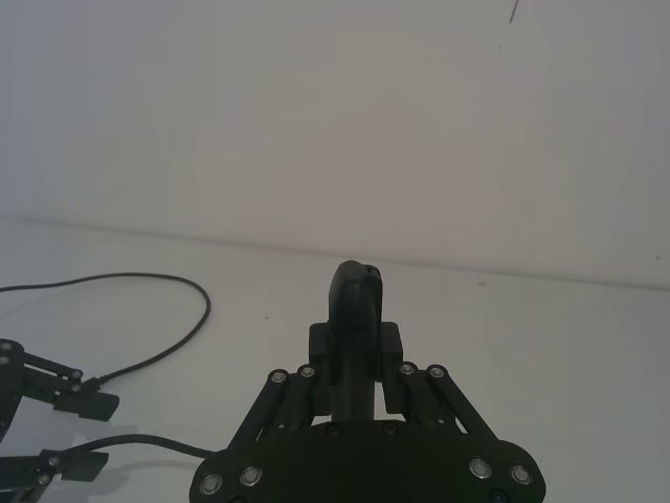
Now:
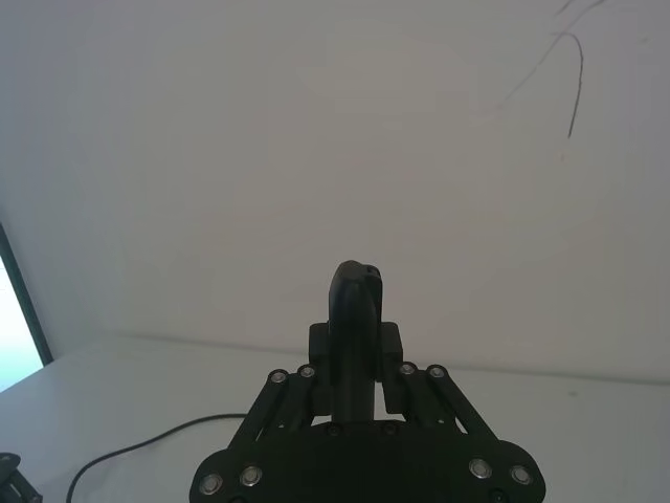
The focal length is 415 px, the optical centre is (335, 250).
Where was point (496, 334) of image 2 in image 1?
[415, 228]
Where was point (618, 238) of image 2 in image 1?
[537, 135]
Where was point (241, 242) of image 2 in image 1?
[157, 112]
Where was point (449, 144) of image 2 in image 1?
[391, 17]
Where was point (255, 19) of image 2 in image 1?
out of view
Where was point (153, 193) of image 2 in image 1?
[50, 41]
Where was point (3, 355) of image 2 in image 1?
out of view
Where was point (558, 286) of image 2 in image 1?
[478, 181]
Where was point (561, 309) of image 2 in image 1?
[477, 205]
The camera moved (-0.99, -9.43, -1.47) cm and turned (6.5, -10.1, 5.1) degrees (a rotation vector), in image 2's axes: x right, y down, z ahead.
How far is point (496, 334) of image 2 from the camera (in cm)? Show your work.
Match in image 1: (415, 228)
Lens distortion: small
Corrected for the turn = (415, 228) rotated by (-6.5, 10.1, -5.1) degrees = (494, 265)
Shift in y = 265 - 334 = -69 px
Pixels from centre = 265 - 250 = 15 px
Depth = (focal length × move down - pixels from centre × move ahead) / shift = (415 × (-9.43) - 15 × (-1.47)) / (-69) = (-3913.45 - (-22.05)) / (-69) = -3891.4 / (-69) = 56.4 cm
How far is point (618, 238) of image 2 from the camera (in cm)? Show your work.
Match in image 1: (537, 135)
Lens distortion: small
Corrected for the turn = (537, 135) rotated by (-6.5, 10.1, -5.1) degrees = (619, 153)
Shift in y = 153 - 238 = -85 px
Pixels from centre = 153 - 250 = -97 px
Depth = (focal length × move down - pixels from centre × move ahead) / shift = (415 × (-9.43) - (-97) × (-1.47)) / (-85) = (-3913.45 - 142.59) / (-85) = -4056.04 / (-85) = 47.7 cm
